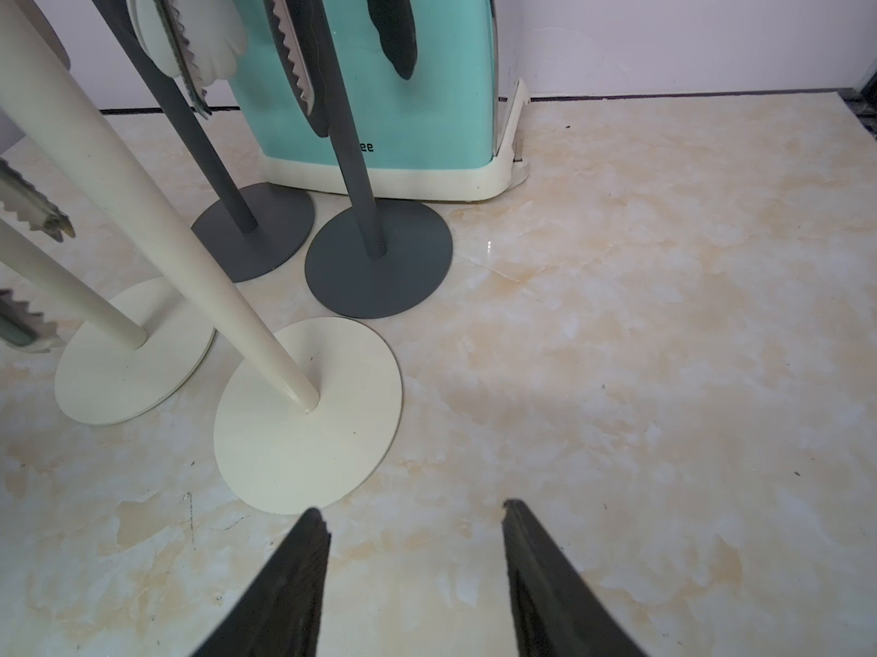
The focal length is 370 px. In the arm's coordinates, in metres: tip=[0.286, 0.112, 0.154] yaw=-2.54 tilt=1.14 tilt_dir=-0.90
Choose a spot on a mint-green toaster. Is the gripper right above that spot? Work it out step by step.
Mint-green toaster: at (437, 121)
Going straight down, the gripper lands at: (452, 581)
Gap right in the picture: about 0.008 m (as if seen from straight overhead; perspective puts the point's pixel left of the landing spot)
Gap up in the picture: about 0.286 m
Picture right, in the arm's axes = (cos(yaw), sin(yaw)) = (cos(-2.54), sin(-2.54)) = (-0.824, -0.566)
Picture up, in the arm's axes = (-sin(yaw), cos(yaw)) = (0.566, -0.824)
Move = gap right * picture right + gap up * picture up = 0.008 * (-0.824, -0.566) + 0.286 * (0.566, -0.824) = (0.155, -0.240) m
Target = tip + move = (0.286, 0.112) + (0.155, -0.240) = (0.441, -0.128) m
Length of the move = sqrt(0.155^2 + (-0.240)^2) = 0.286 m
Lined up (within 0.02 m)? 0.286 >= 0.02, so no
